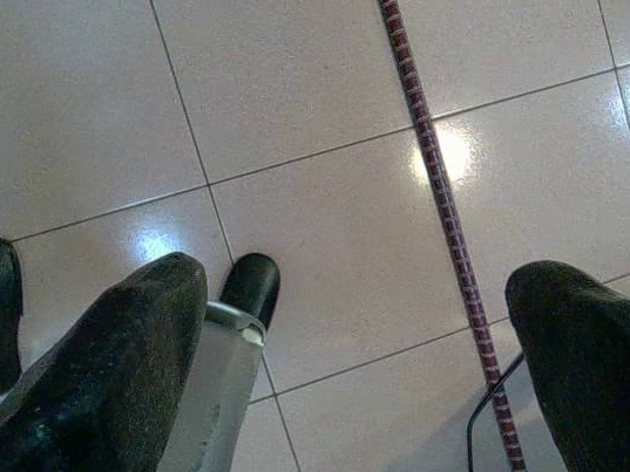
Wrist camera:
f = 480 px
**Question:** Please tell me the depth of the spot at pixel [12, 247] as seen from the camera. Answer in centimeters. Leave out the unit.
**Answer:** 60.5

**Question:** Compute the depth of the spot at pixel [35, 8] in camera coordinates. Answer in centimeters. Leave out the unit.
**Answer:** 59.8

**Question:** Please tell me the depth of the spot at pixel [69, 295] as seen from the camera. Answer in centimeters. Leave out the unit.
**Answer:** 62.7

